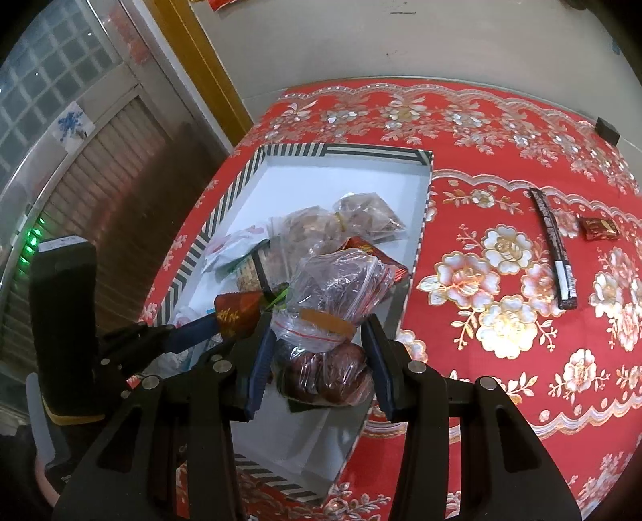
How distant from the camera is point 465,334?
0.169 metres

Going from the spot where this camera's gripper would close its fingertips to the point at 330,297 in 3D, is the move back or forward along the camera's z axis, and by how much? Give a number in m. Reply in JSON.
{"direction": "back", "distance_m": 0.018}

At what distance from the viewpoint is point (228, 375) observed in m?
0.070

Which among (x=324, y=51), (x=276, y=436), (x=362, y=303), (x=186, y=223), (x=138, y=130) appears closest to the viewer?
(x=362, y=303)

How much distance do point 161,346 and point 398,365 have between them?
16.0cm

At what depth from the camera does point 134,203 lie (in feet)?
1.347

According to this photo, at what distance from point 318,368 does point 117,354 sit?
131 mm

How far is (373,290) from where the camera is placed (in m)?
0.115

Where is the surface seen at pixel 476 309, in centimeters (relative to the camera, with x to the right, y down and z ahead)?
(13.3, 3.9, 17.5)

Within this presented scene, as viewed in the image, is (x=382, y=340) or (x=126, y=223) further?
(x=126, y=223)

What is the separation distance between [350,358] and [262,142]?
0.388 meters

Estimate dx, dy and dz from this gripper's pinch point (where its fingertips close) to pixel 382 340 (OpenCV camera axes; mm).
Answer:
(24, -6, -38)

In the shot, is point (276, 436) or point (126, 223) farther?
point (126, 223)

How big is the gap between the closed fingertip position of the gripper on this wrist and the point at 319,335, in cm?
2.5

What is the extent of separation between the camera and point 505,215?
0.203 meters

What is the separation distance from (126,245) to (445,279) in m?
0.559

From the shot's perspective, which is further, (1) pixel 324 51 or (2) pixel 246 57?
(2) pixel 246 57

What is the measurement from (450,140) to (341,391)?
32.8 cm

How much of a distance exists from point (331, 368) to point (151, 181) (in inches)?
21.76

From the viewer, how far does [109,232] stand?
0.364m

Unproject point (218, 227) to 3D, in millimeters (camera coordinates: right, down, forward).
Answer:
(-119, -41, 276)

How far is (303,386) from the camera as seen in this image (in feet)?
0.336

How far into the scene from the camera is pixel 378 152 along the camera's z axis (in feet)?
0.813

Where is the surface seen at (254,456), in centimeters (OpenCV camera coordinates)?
(-5.5, 16.8, 15.9)

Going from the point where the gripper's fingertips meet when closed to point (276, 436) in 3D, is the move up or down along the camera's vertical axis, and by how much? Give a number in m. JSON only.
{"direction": "down", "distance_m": 0.108}

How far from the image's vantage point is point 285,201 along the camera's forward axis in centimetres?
28.7

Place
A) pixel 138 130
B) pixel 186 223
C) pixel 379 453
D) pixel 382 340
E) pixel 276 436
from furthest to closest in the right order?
pixel 138 130 → pixel 186 223 → pixel 276 436 → pixel 379 453 → pixel 382 340
